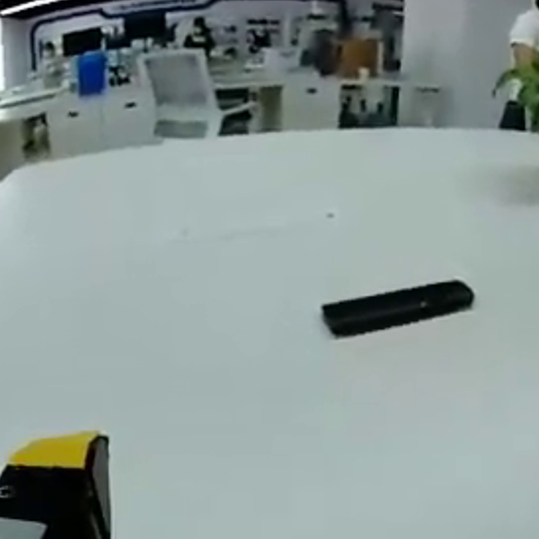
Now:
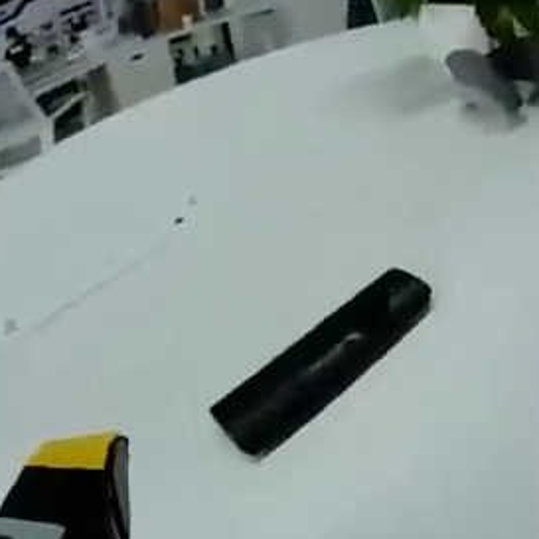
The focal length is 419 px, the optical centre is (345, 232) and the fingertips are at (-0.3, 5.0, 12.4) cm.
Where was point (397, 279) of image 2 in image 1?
[459, 286]
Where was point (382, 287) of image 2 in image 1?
[448, 286]
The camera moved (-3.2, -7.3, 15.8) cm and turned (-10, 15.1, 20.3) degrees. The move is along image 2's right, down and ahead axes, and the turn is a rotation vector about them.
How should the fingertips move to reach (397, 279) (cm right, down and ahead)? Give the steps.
Match in image 1: (459, 286)
Lens distortion: small
With the camera's turn undone = (459, 286) rotated by (10, -15.1, -20.3) degrees = (346, 191)
Parallax in y = 191 - 279 = -88 px
Pixels from centre = 191 - 232 = -41 px
Depth = (focal length × move down - pixels from centre × move ahead) / parallax = (419 × (-7.3) - (-41) × 15.8) / (-88) = (-3058.7 - (-647.8)) / (-88) = -2410.9 / (-88) = 27.4 cm
Right of the camera = (x - centre x) × depth / focal length = (397 - 345) × 27.4 / 419 = 3.4 cm
Down from the camera = (y - centre y) × depth / focal length = (279 - 232) × 27.4 / 419 = 3.1 cm
Offset = (right, down, depth) - fingertips = (3.4, 3.1, 27.4) - (-0.3, 5.0, 12.4) = (3.7, -1.9, 15.0) cm
Between the fingers? no
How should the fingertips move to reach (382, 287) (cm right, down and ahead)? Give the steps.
Match in image 1: (448, 286)
Lens distortion: small
With the camera's turn undone = (448, 286) rotated by (10, -15.1, -20.3) degrees = (337, 194)
Parallax in y = 194 - 287 = -93 px
Pixels from centre = 194 - 232 = -38 px
Depth = (focal length × move down - pixels from centre × move ahead) / parallax = (419 × (-7.3) - (-38) × 15.8) / (-93) = (-3058.7 - (-600.4)) / (-93) = -2458.3 / (-93) = 26.4 cm
Right of the camera = (x - centre x) × depth / focal length = (382 - 345) × 26.4 / 419 = 2.3 cm
Down from the camera = (y - centre y) × depth / focal length = (287 - 232) × 26.4 / 419 = 3.5 cm
Offset = (right, down, depth) - fingertips = (2.3, 3.5, 26.4) - (-0.3, 5.0, 12.4) = (2.6, -1.5, 14.0) cm
Between the fingers? no
